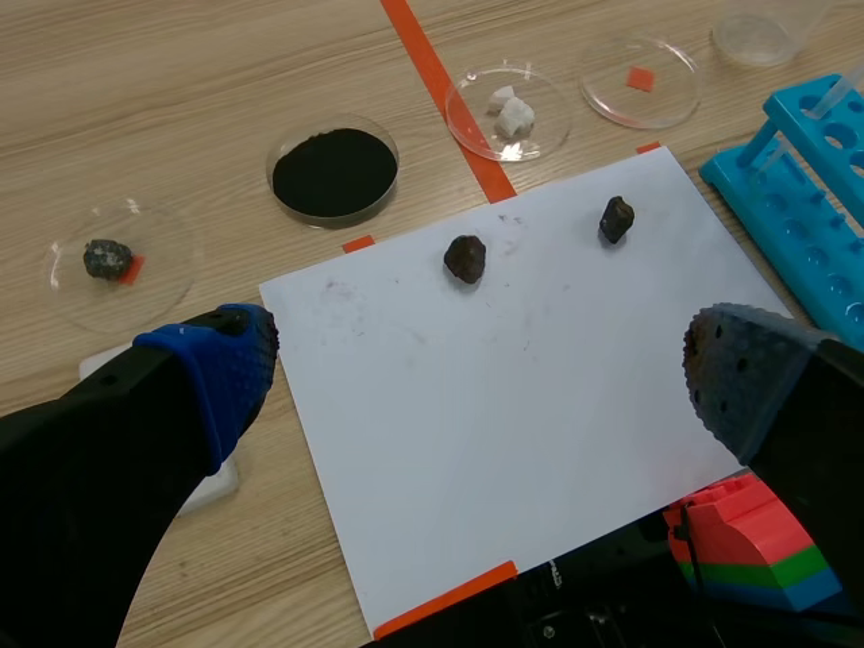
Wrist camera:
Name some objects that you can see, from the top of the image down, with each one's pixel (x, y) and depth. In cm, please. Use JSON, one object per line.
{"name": "petri dish", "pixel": [637, 81], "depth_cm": 40.4}
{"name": "clear test tube", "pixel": [839, 92], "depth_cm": 29.7}
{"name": "white rock", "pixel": [497, 100], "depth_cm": 38.0}
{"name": "white rock", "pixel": [516, 118], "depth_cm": 37.1}
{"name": "petri dish", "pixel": [469, 120], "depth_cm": 38.4}
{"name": "black powder", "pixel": [344, 172], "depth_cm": 36.1}
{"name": "dark brown rock", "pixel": [617, 216], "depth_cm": 33.0}
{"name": "blue test tube rack", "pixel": [812, 245], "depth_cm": 33.0}
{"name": "petri dish", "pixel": [168, 251], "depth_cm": 33.7}
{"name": "dark brown rock", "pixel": [465, 258], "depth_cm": 32.0}
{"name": "dark gray rock", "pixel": [108, 259], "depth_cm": 31.6}
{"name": "white paper sheet", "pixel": [474, 392], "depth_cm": 30.4}
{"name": "white plastic object", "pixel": [226, 481], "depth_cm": 27.0}
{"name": "red green blue block", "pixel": [749, 548], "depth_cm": 23.2}

